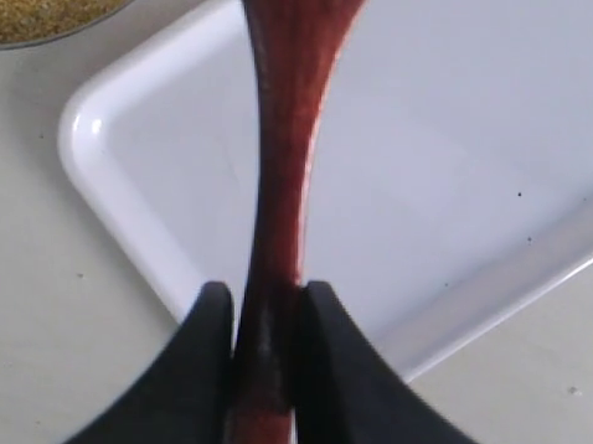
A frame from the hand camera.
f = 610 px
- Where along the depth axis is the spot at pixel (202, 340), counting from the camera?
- 9.4 centimetres
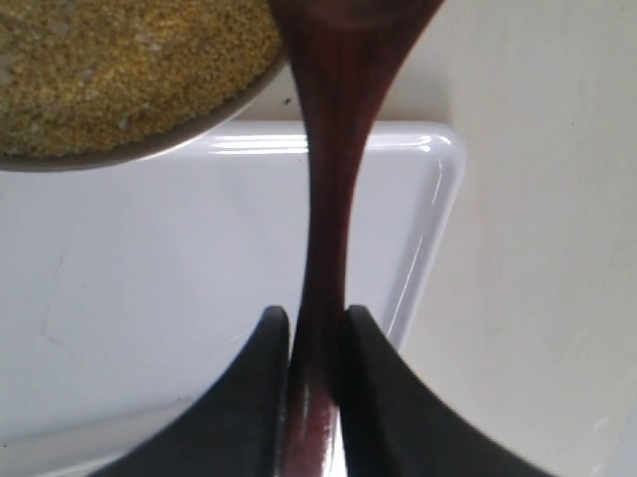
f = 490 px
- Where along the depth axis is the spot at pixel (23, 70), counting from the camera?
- 12.1 centimetres
